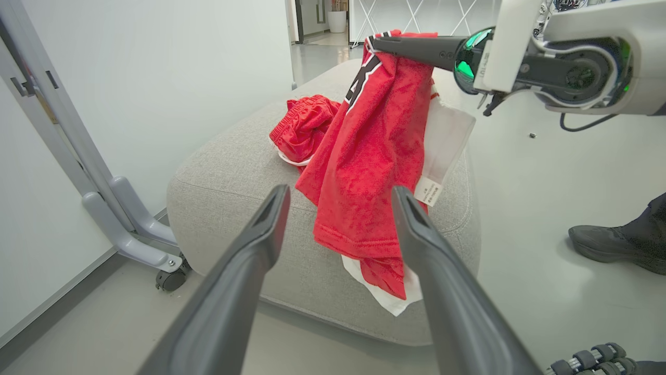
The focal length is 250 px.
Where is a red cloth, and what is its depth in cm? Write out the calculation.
Pixel: (366, 160)
Edges: (348, 256), (375, 53)
Size in the image = √((375 − 348)² + (256 − 53)²) = 205 px
Real size ≈ 20.1 cm
Distance from the camera = focal length × real size ÷ size in the image = 250 × 20.1 ÷ 205 = 24.5 cm
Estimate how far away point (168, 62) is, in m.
0.701
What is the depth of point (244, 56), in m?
0.985
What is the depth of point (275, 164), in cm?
42.5
